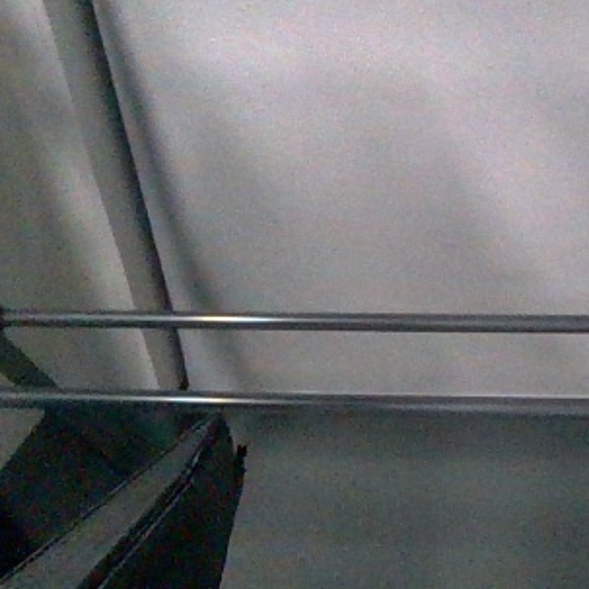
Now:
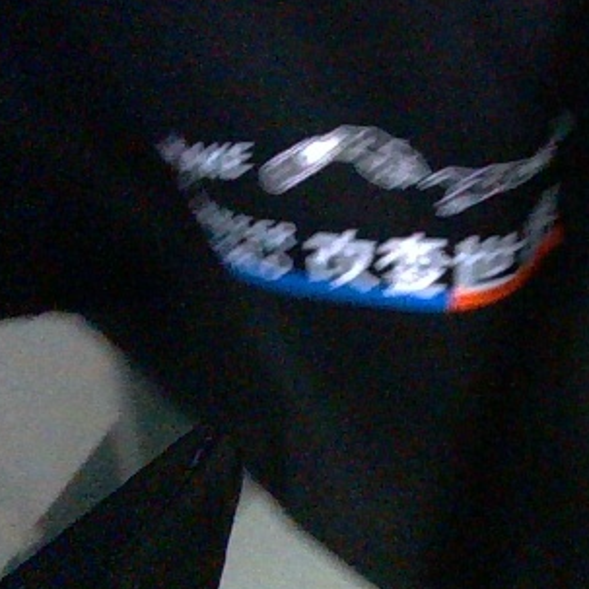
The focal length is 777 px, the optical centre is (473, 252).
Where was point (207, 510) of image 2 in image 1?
on the gripper
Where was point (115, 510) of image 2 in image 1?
on the gripper
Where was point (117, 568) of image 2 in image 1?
on the gripper
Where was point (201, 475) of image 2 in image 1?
on the gripper
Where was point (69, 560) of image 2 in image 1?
on the gripper
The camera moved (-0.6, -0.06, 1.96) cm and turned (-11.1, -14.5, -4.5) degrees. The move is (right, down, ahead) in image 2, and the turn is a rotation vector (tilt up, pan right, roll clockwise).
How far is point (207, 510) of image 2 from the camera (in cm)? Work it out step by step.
In image 1: it moves with the camera, so can't triangulate
Depth ≈ 8.9 cm
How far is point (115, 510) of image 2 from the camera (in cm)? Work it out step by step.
In image 1: it moves with the camera, so can't triangulate
Depth ≈ 7.9 cm
